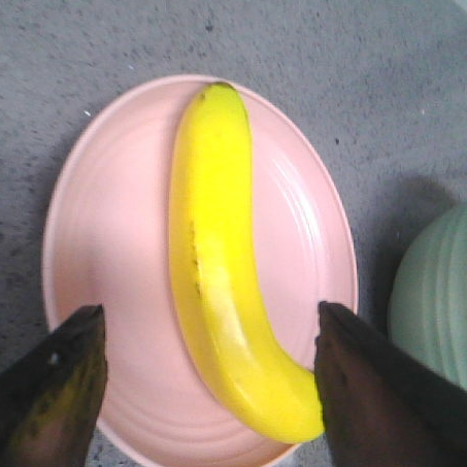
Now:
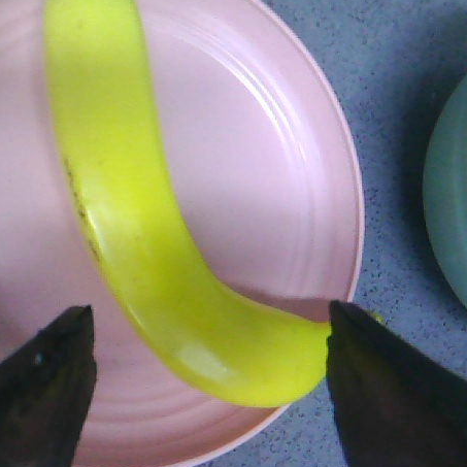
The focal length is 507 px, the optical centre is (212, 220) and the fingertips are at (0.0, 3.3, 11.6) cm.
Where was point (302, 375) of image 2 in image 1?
[307, 422]
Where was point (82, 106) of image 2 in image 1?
[208, 187]
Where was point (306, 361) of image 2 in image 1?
[312, 409]
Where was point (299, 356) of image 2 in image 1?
[308, 403]
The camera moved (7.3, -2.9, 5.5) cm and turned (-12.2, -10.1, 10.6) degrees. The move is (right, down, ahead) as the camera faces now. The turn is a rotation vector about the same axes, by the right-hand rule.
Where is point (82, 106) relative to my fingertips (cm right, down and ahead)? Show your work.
Match in image 1: (208, 187)
Lens distortion: small
Without the rotation = (208, 187) rotated by (12.2, 10.1, -10.6) degrees = (283, 67)
Parallax in x = 283 - 82 = 201 px
Pixels from centre = 283 - 212 = 71 px
Depth = (focal length * move right - pixels from centre * move ahead) / parallax = (507 * 7.3 - 71 * 5.5) / 201 = (3701.1 - 390.5) / 201 = 3310.6 / 201 = 16.5 cm
Right of the camera = (x - centre x) * depth / focal length = (82 - 212) * 16.5 / 507 = -4.2 cm
Down from the camera = (y - centre y) * depth / focal length = (106 - 220) * 16.5 / 507 = -3.7 cm
From the fingertips = (right, down, depth) - fingertips = (-4.2, -3.7, 16.5) - (0.0, 3.3, 11.6) = (-4.2, -7.0, 4.9) cm
If I closed now, would that point be between the fingertips? no
